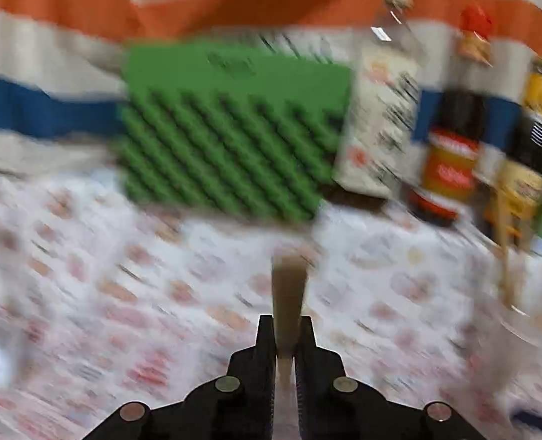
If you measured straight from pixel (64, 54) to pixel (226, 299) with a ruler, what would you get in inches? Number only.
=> 12.5
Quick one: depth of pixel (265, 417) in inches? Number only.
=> 2.7
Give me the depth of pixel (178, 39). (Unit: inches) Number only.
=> 10.6
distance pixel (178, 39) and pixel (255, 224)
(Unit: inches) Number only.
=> 8.3
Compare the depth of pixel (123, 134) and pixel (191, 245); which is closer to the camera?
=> pixel (123, 134)
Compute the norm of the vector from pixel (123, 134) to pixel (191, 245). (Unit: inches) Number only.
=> 4.8
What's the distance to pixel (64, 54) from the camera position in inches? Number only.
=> 9.1
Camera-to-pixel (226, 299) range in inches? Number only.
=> 12.2
